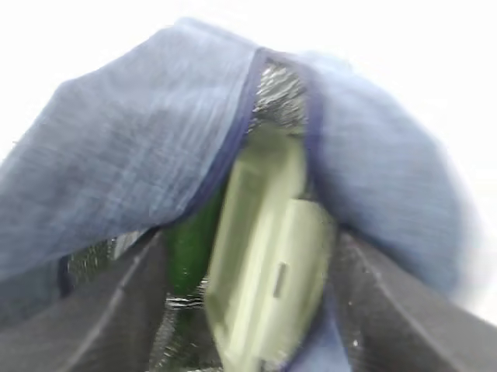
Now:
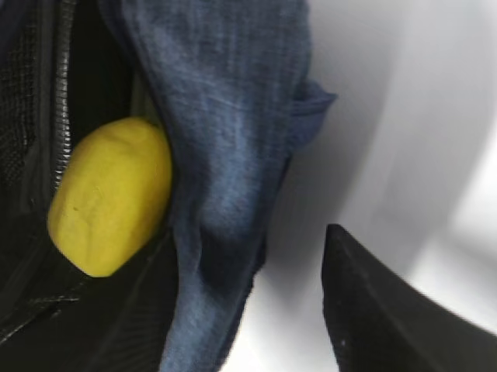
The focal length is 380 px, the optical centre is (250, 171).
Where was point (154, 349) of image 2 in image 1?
on the gripper
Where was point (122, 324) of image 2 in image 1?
on the gripper
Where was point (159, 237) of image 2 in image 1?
on the gripper
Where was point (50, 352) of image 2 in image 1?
on the gripper
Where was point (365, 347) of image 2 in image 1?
on the gripper
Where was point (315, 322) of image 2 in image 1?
out of view
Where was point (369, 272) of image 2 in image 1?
on the gripper
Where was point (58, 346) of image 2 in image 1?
on the gripper
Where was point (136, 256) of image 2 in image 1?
on the gripper
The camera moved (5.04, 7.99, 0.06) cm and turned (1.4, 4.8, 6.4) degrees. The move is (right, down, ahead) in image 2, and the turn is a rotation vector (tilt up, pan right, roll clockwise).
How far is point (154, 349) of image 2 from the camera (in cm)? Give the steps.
Same point in image 1: it moves with the camera, so can't triangulate
Depth ≈ 9.6 cm
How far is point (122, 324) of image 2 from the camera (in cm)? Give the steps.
Same point in image 1: it moves with the camera, so can't triangulate
Depth ≈ 7.1 cm
